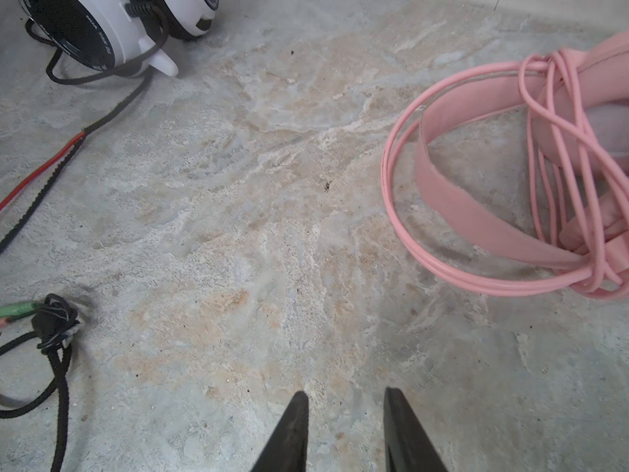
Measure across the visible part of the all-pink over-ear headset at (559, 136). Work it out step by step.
Actual size ≈ 15.6 cm
Edges: (559, 50), (559, 288)
Apparent size = 288 - 50 = 238 px
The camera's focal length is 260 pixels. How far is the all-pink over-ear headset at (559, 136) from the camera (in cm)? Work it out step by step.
Depth = focal length * actual size / apparent size = 260 * 15.6 / 238 = 17.0 cm
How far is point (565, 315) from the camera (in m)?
0.197
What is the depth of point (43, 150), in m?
0.259
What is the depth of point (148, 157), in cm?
25.2
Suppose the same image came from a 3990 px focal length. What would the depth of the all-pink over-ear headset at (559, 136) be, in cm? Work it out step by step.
Depth = focal length * actual size / apparent size = 3990 * 15.6 / 238 = 261.5 cm
